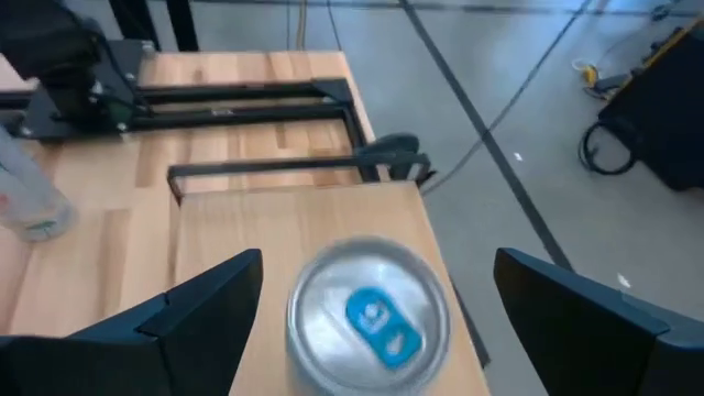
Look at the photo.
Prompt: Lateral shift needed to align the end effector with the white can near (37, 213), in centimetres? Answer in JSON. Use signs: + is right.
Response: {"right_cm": -32.8}

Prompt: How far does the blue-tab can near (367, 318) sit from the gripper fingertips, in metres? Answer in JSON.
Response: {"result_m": 0.020}

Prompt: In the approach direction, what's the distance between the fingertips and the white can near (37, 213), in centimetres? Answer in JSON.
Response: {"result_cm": 23.7}

